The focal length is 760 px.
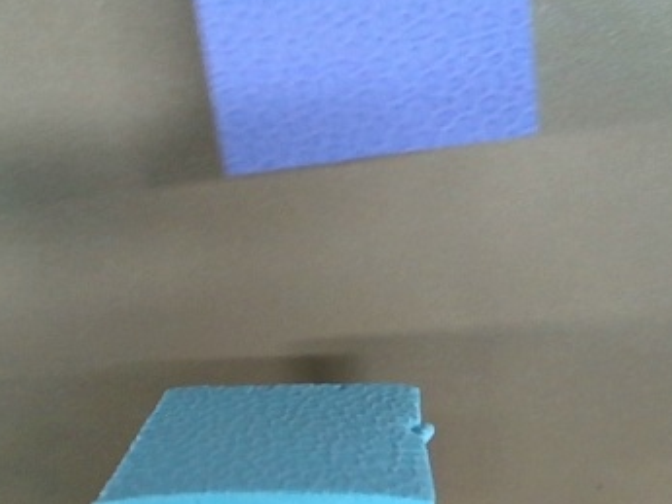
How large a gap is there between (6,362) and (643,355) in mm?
183

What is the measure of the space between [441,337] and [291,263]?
0.05 m

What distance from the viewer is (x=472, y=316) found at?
21.1cm

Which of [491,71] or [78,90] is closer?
[491,71]

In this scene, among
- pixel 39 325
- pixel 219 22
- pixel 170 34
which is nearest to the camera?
pixel 219 22

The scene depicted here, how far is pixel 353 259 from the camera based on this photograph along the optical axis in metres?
0.21

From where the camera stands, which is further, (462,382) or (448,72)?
(462,382)

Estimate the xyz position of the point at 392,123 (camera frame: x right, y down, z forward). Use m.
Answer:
(0.010, -0.023, 0.140)

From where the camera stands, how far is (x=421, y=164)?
0.20 m

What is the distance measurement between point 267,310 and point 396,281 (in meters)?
0.04

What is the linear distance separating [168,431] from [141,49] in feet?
0.33

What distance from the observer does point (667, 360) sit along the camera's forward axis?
0.705 feet

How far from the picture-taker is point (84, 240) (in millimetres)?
206

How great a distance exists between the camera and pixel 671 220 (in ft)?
0.67

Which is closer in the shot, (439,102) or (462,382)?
(439,102)

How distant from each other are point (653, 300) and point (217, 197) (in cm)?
12.4

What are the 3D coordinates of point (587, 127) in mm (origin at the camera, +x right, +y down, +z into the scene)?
(65, -32, 199)

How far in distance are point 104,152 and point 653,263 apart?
15.2cm

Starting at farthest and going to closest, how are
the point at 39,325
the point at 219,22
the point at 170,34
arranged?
the point at 39,325, the point at 170,34, the point at 219,22

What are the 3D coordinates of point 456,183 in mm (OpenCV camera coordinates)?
(32, -18, 203)

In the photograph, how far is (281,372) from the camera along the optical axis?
0.22 metres

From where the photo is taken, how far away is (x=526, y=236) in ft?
0.68

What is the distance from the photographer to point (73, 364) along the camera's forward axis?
21.5 cm
